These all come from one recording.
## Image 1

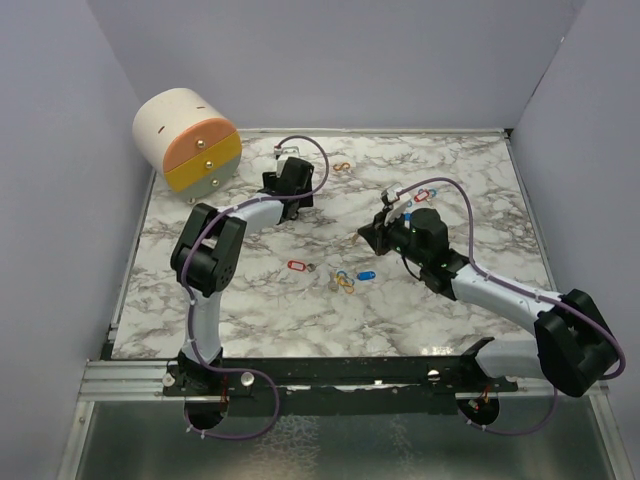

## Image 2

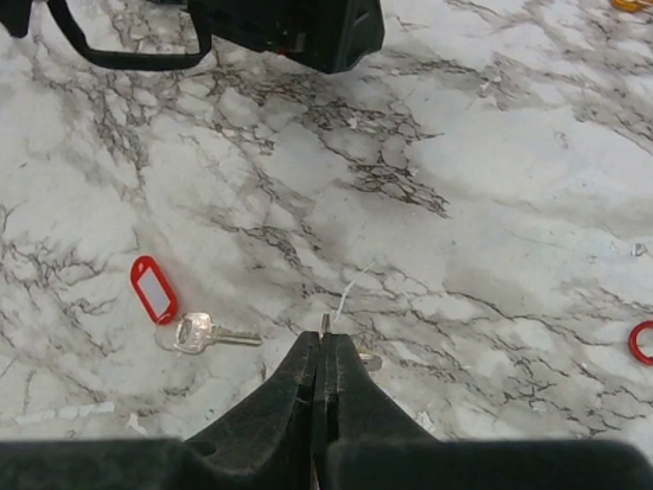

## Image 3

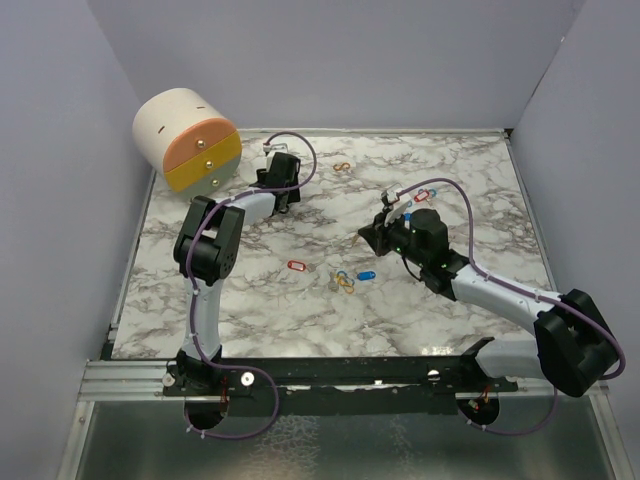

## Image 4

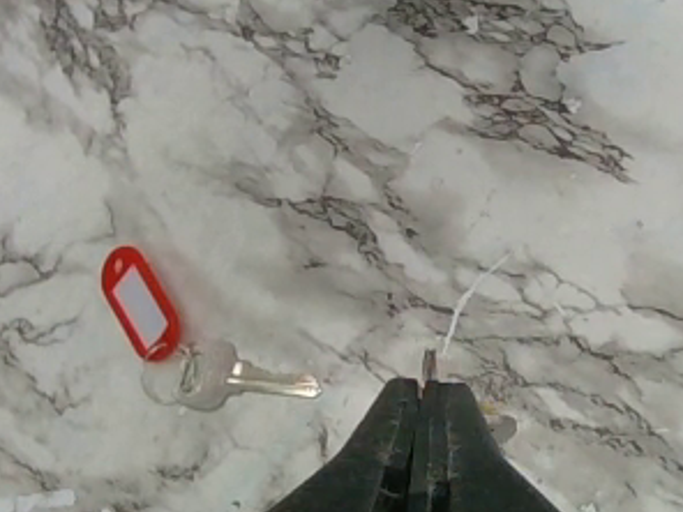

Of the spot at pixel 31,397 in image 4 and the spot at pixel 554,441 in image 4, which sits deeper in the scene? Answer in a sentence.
The spot at pixel 31,397 in image 4 is farther.

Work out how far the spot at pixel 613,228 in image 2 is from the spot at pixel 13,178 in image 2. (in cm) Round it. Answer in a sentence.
I get 40 cm.

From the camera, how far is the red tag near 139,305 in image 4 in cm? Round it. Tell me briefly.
Depth: 34 cm.

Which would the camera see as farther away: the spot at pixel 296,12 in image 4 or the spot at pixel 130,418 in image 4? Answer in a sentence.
It would be the spot at pixel 296,12 in image 4.

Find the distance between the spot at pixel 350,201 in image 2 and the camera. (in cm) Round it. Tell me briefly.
Close to 33 cm.

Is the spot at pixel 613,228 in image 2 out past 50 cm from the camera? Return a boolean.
False

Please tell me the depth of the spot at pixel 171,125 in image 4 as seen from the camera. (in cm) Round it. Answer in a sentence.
The depth is 37 cm.

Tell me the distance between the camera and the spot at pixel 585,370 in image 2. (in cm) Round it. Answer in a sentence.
It's about 26 cm away.

